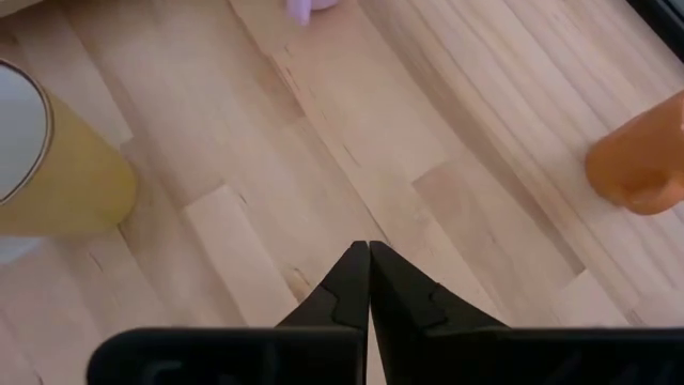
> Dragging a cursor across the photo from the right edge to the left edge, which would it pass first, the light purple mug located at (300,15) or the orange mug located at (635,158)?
the orange mug
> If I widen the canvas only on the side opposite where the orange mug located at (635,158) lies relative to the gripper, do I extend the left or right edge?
left
